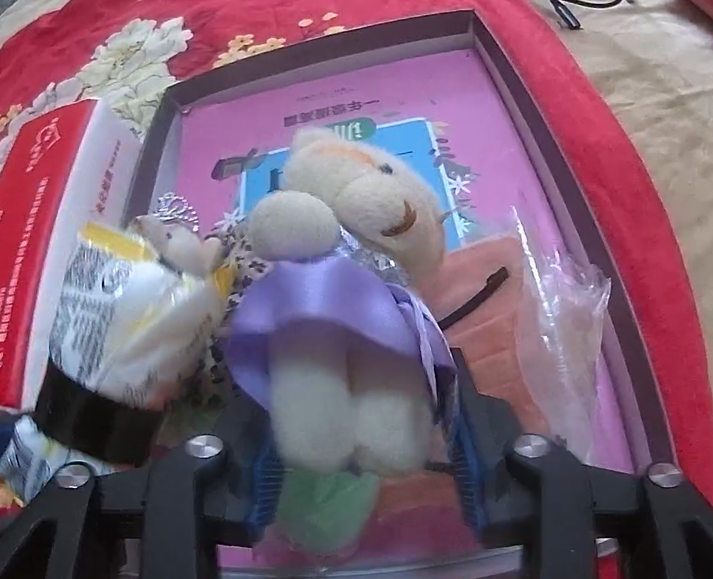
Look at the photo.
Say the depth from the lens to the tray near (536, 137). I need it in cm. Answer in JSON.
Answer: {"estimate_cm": 20.9}
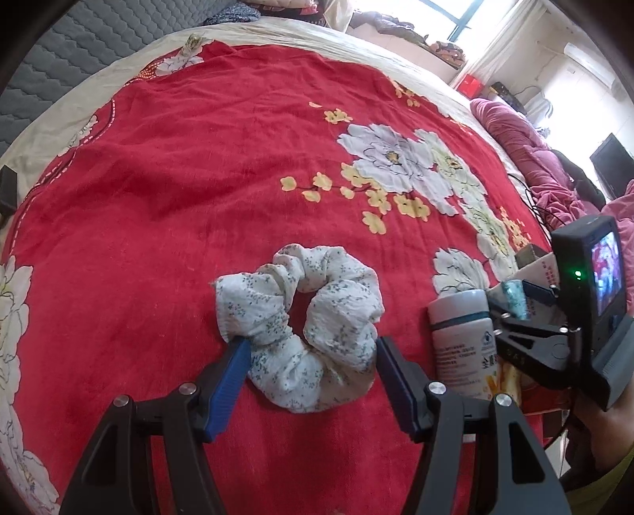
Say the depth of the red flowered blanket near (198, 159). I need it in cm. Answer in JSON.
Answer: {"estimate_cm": 16.4}
